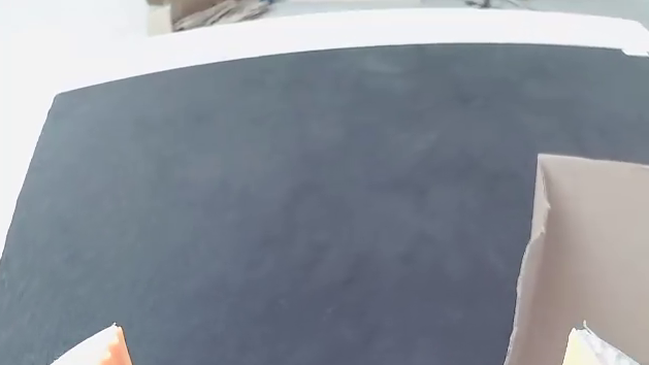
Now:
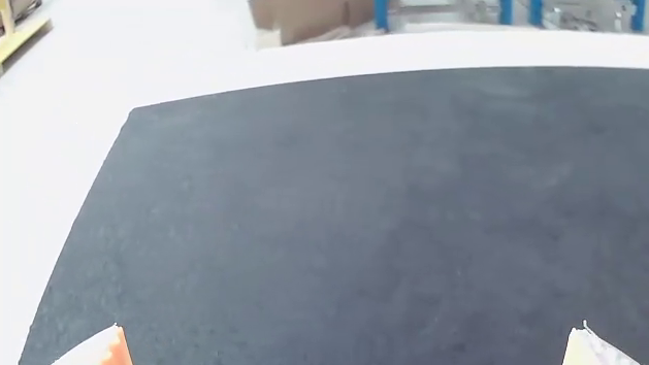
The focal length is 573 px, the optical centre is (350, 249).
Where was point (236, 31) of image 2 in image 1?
[127, 9]
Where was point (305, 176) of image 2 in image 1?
[214, 150]
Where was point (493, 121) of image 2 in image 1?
[374, 94]
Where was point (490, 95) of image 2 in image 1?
[371, 71]
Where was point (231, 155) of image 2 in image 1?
[148, 134]
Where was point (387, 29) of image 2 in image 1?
[271, 0]
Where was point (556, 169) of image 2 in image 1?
[430, 135]
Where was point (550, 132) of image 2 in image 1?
[425, 103]
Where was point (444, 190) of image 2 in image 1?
[332, 156]
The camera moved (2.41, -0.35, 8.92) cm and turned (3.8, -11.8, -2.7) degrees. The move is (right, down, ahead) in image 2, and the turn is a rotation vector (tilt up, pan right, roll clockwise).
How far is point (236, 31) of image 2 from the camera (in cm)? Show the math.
In image 1: (127, 9)
Lens distortion: too large to triangulate
Estimated depth ≈ 286.6 cm
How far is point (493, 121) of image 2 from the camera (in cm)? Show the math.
In image 1: (374, 94)
Lens distortion: too large to triangulate
Estimated depth ≈ 57.5 cm
